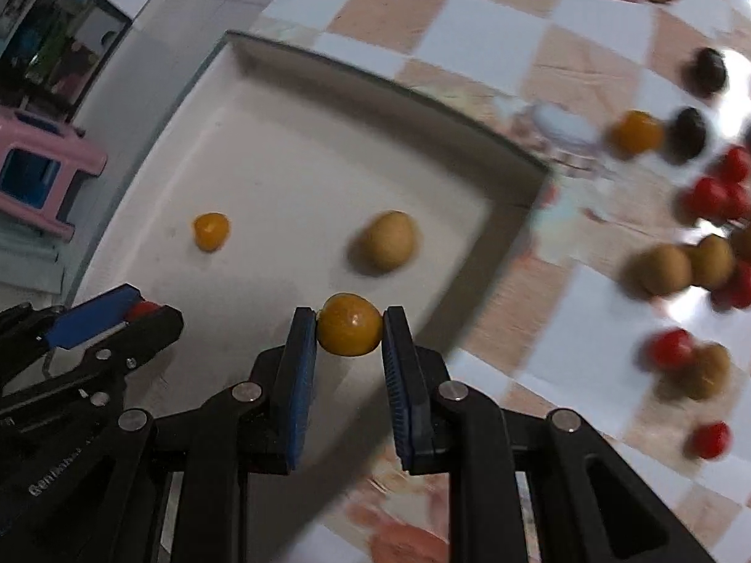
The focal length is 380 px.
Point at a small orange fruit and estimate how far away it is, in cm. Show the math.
Pixel: (210, 230)
Edges: (211, 212), (211, 252)
Span in the image = 252 - 212 = 40 px
True span ≈ 2.2 cm
Depth = focal length · true span / span in the image = 380 · 2.2 / 40 = 20.9 cm
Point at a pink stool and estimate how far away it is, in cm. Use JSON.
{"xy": [32, 167], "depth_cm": 105.9}
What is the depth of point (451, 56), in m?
0.199
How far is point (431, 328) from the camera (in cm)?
16.6
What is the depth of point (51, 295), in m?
1.132
